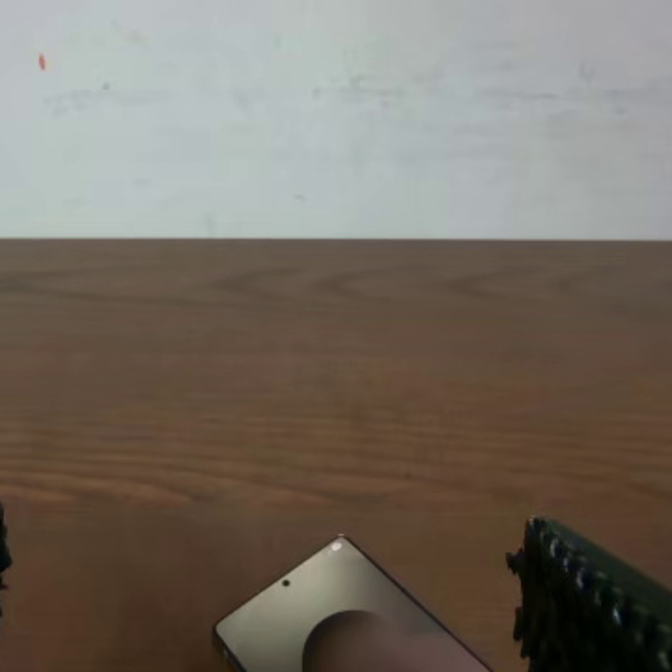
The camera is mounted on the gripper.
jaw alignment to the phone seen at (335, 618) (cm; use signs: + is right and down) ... (+2.6, +14.6)
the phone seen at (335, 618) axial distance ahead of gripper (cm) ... 10.5
